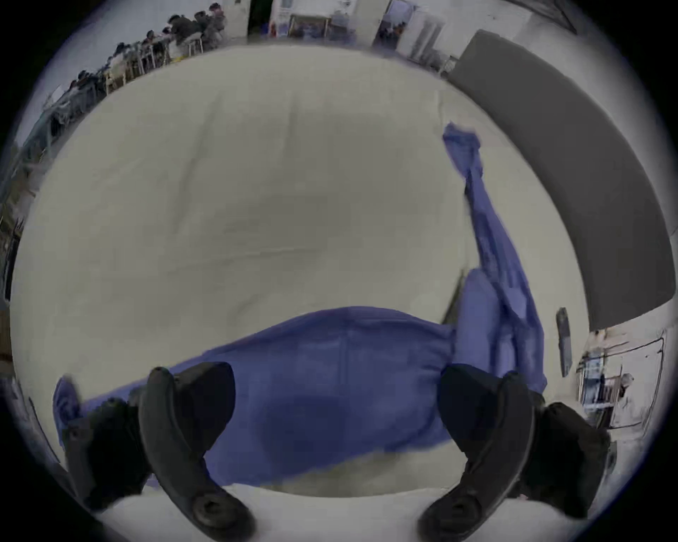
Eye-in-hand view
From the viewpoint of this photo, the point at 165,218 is 15 cm away.
